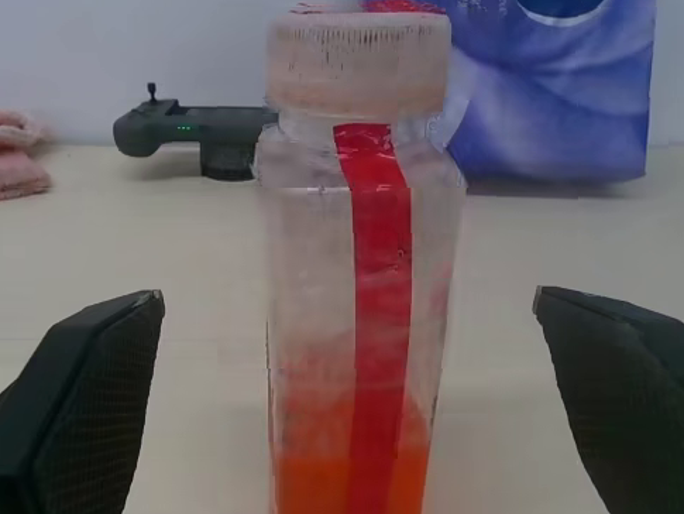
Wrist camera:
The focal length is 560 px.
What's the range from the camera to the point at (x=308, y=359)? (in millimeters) Looks like 122mm.
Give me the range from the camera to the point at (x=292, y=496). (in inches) Approximately 5.5in.
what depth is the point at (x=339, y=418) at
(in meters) 0.128m from the camera.
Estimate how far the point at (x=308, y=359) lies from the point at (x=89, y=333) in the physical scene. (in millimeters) ~57mm
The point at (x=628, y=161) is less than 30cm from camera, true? No
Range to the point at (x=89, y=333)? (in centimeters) About 7.3cm.
